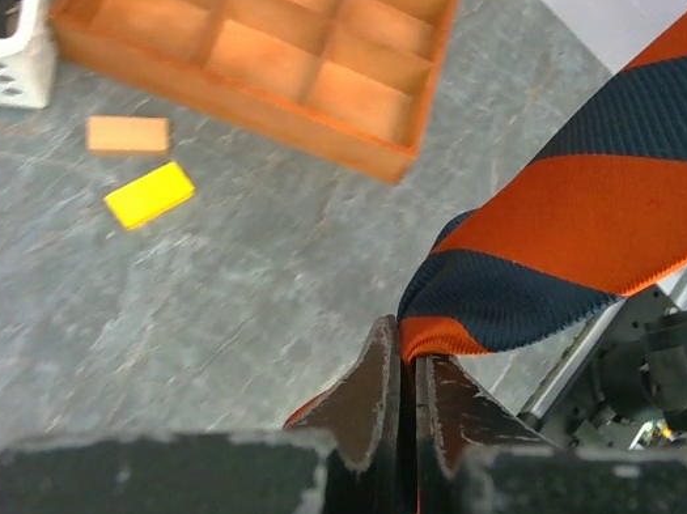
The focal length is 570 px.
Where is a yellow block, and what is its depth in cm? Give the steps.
Position in the image: (145, 198)
Opposite edges: (114, 215), (186, 176)
Size in pixels = √((186 - 114)² + (215 - 176)²) = 82 px
Physical size ≈ 5.3 cm
Distance from the camera = focal length × physical size / size in pixels = 570 × 5.3 / 82 = 36.8 cm
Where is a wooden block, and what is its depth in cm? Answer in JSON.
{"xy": [118, 135], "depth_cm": 38.7}
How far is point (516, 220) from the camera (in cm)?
11.7
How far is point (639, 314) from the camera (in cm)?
49.5
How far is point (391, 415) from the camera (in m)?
0.086
